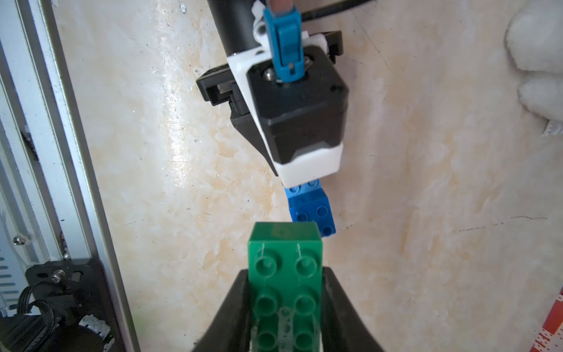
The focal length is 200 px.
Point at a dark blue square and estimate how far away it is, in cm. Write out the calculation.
Location: (312, 213)
Opposite edges: (291, 216), (330, 205)
Apparent size = √((330 − 291)² + (216 − 205)²) = 41 px
True size ≈ 3.2 cm
Distance = focal length × true size / apparent size = 200 × 3.2 / 41 = 15.6 cm
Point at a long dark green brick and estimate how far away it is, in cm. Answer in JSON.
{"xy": [285, 253], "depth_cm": 8.3}
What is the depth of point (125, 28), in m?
0.18
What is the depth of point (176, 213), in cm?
23.4
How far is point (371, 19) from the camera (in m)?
0.20
